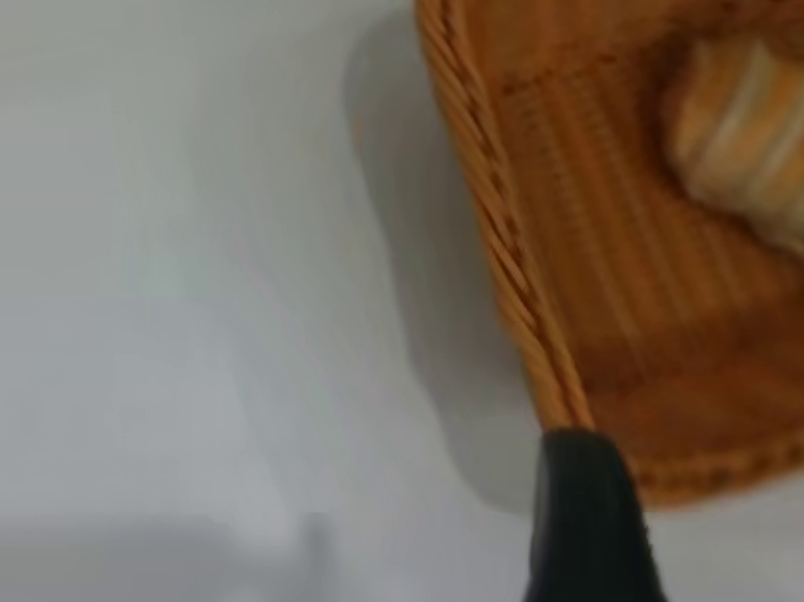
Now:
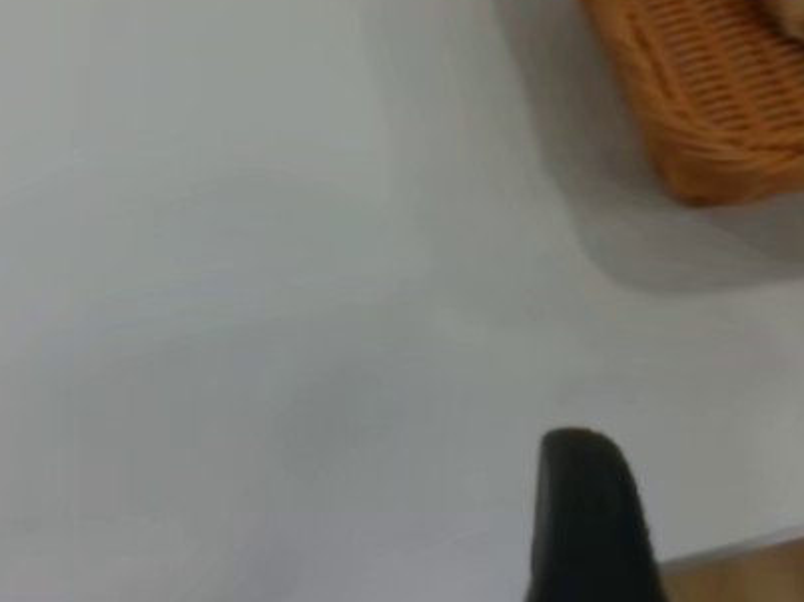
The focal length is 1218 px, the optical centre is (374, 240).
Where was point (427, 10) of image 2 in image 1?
[269, 141]
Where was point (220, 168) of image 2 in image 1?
[17, 385]
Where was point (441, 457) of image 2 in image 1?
out of view
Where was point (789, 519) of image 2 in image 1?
out of view
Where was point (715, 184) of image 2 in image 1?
hidden
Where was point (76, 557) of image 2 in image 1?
out of view
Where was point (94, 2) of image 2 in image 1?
out of view
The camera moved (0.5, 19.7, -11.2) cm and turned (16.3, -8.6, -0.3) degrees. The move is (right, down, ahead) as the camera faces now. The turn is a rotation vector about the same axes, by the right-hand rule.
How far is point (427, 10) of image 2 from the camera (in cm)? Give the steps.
Same point in image 1: (269, 141)
Lens distortion: small
Corrected for the turn = (269, 141) rotated by (-16.3, 8.6, 0.3) degrees = (453, 492)
Shift in y = 492 - 10 = 482 px
Pixels from centre = 492 - 240 = 252 px
Depth = (focal length * move down - pixels from centre * move ahead) / shift = (1218 * 19.7 - 252 * (-11.2)) / 482 = (23994.6 - (-2822.4)) / 482 = 26817 / 482 = 55.6 cm
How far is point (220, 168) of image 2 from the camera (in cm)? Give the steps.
Same point in image 1: (17, 385)
Lens distortion: small
Corrected for the turn = (17, 385) rotated by (-16.3, 8.6, 0.3) degrees = (188, 747)
Shift in y = 747 - 168 = 579 px
Pixels from centre = 747 - 240 = 507 px
Depth = (focal length * move down - pixels from centre * move ahead) / shift = (1218 * 19.7 - 507 * (-11.2)) / 579 = (23994.6 - (-5678.4)) / 579 = 29673 / 579 = 51.2 cm
